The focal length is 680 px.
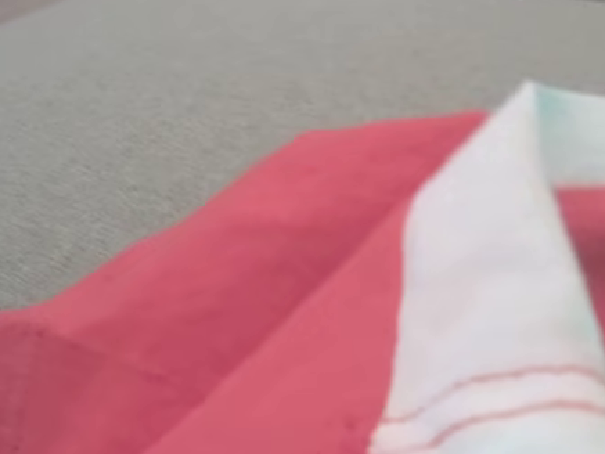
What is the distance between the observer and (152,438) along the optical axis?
10.8 cm

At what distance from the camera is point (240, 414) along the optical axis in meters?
0.088

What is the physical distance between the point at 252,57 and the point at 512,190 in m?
0.257

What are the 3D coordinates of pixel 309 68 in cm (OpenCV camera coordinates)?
(0.3, -6.6, 31.2)

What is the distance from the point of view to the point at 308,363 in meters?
0.090

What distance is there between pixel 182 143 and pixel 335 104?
0.197 ft

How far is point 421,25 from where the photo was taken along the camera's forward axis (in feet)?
1.125

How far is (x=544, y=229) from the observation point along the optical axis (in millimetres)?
85

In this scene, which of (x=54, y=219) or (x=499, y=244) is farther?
(x=54, y=219)

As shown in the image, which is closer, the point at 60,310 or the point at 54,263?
the point at 60,310

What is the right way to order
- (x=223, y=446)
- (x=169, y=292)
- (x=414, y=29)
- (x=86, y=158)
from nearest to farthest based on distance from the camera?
(x=223, y=446)
(x=169, y=292)
(x=86, y=158)
(x=414, y=29)

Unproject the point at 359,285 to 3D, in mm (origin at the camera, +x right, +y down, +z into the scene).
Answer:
(8, 8, 98)

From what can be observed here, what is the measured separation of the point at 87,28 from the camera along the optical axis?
1.401ft

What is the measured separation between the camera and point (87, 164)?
27.1cm

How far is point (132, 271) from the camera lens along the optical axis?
0.130 m

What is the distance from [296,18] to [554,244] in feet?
1.029

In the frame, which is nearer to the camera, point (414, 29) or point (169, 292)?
point (169, 292)

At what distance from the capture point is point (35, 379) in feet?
0.391

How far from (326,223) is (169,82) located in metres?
0.224

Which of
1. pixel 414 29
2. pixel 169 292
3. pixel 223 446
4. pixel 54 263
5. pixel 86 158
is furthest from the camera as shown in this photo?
pixel 414 29

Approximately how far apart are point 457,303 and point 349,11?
319 mm

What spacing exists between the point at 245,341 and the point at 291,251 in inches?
0.68

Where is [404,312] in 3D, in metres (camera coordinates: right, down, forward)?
(0.013, 0.011, 0.087)
